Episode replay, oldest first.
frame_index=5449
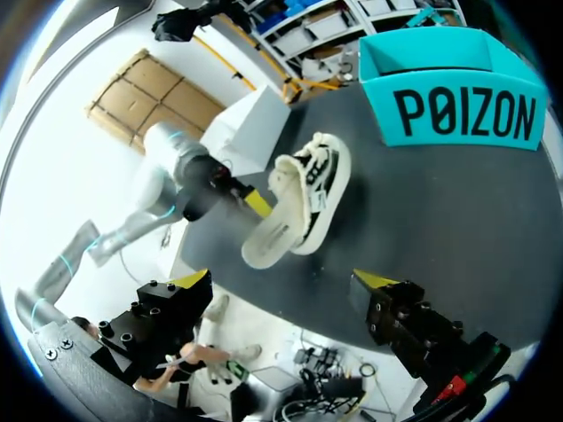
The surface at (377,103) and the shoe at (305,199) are 20.6 cm apart.
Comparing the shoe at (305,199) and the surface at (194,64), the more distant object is the surface at (194,64).
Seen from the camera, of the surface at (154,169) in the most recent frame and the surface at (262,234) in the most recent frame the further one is the surface at (154,169) in the most recent frame.
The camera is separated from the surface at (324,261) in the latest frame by 31.3 cm.
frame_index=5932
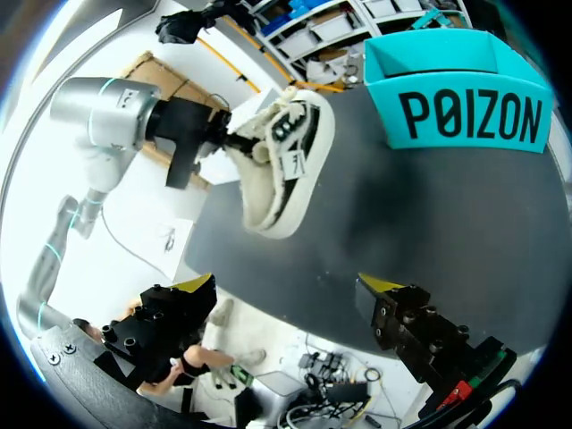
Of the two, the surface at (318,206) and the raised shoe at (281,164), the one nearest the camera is the raised shoe at (281,164).
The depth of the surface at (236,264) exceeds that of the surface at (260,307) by 10.8 cm.
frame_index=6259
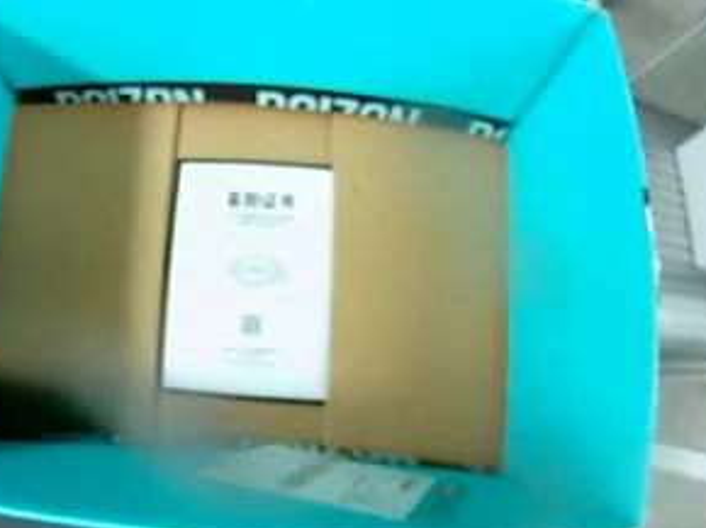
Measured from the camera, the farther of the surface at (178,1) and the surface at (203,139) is the surface at (203,139).
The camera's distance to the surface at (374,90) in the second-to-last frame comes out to 22.6 cm.
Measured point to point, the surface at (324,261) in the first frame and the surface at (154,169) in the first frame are 39.1 cm apart.
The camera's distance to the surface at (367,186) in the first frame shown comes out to 32.1 cm.
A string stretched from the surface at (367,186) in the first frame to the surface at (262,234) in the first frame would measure 20.7 cm.
